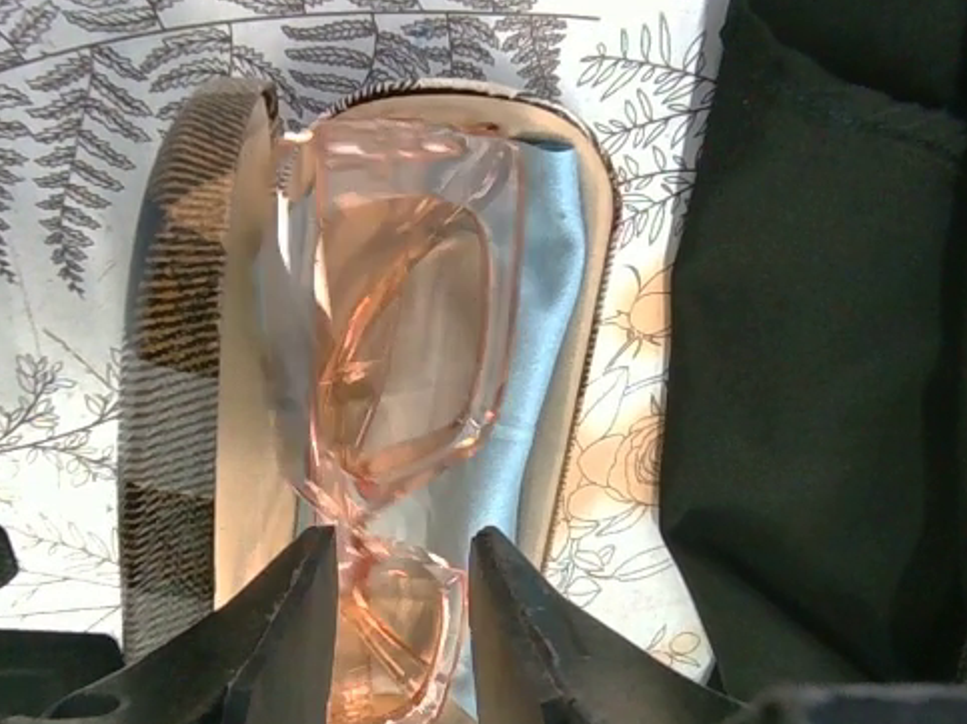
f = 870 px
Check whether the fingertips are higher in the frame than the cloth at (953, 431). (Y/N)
N.
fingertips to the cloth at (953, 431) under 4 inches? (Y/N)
N.
